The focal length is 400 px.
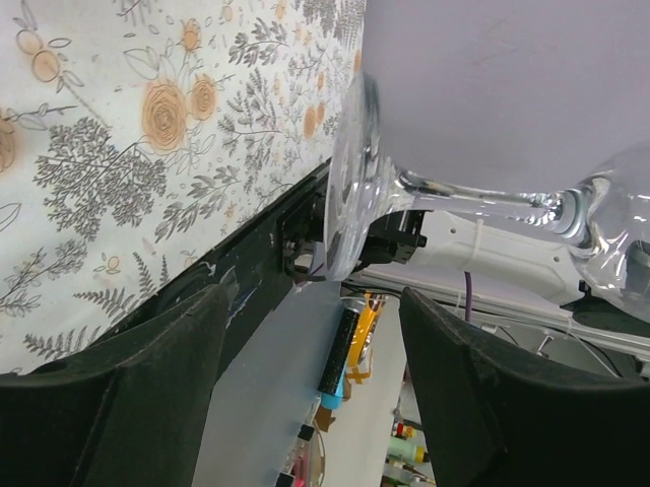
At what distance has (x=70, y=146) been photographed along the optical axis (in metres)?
0.18

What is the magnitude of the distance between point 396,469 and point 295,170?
9.111 ft

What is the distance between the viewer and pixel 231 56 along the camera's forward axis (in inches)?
11.45

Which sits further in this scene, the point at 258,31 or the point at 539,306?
the point at 539,306

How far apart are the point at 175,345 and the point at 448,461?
69 millimetres

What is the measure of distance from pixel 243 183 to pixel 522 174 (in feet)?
1.78

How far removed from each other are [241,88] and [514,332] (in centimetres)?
73.9

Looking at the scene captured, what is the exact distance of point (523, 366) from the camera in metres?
0.07

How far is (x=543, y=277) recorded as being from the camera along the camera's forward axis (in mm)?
451

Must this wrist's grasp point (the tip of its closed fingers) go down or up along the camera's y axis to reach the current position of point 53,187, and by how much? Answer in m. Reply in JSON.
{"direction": "up", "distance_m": 0.045}

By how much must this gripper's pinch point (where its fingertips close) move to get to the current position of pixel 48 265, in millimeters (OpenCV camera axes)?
(-124, -10, 34)

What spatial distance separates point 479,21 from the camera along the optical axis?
0.60 metres

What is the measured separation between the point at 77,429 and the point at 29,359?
164 mm

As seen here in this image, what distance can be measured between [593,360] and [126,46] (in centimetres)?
87.6

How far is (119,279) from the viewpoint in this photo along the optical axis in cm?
22.9

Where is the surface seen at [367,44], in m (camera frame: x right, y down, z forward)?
(0.084, -0.339, 0.660)

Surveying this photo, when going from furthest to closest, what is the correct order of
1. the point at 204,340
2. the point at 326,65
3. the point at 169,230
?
the point at 326,65 → the point at 169,230 → the point at 204,340

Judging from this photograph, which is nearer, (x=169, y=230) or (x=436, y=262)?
(x=169, y=230)

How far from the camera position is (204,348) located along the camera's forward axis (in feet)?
0.38

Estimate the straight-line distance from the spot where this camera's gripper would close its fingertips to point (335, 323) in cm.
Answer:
74.7

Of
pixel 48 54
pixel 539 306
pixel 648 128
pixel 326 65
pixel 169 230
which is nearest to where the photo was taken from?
pixel 48 54

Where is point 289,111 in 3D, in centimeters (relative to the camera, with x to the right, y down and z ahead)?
(-2.8, -14.1, 41.3)

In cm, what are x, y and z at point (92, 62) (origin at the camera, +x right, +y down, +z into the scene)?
(-10.5, -8.6, 18.4)

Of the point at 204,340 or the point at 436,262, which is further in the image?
the point at 436,262

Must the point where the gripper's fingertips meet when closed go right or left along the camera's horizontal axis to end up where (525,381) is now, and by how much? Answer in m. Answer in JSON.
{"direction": "right", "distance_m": 0.034}

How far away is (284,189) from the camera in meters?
0.44

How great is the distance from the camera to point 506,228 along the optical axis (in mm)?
465
